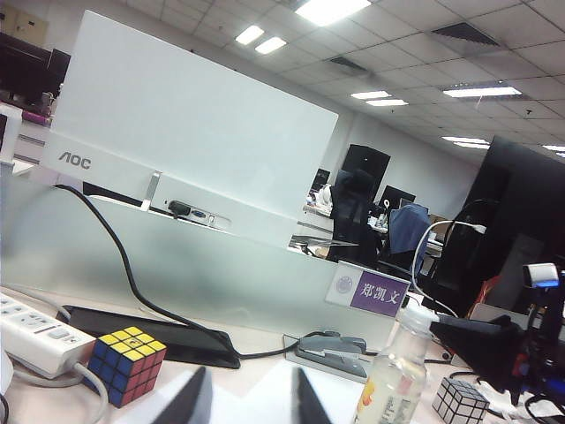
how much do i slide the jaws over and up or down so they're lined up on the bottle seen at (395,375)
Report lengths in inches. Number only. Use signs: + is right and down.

5.1, 12.5

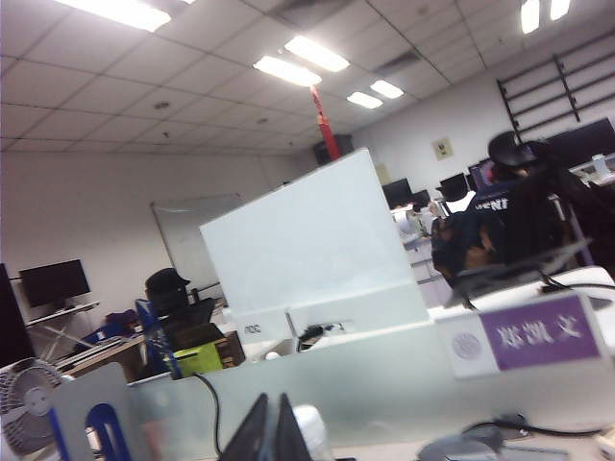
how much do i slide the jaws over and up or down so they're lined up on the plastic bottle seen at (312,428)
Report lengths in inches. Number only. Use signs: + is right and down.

0.2, 9.9

